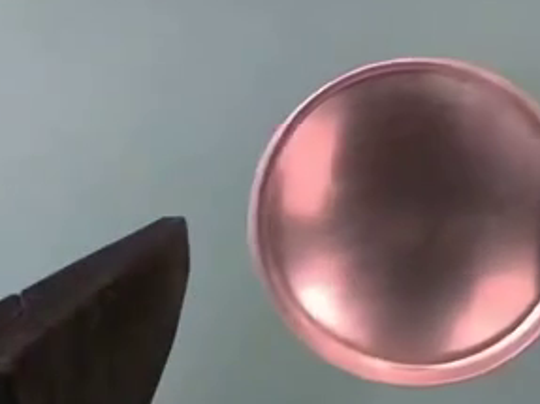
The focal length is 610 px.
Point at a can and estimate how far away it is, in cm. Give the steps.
Pixel: (416, 213)
Edges: (346, 73), (494, 367)
Size in the image = √((494 - 346)² + (367 - 73)²) = 329 px
Actual size ≈ 6.9 cm
Distance from the camera = focal length × actual size / size in the image = 610 × 6.9 / 329 = 12.8 cm
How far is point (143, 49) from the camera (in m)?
0.22
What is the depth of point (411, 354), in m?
0.13
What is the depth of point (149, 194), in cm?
22.4
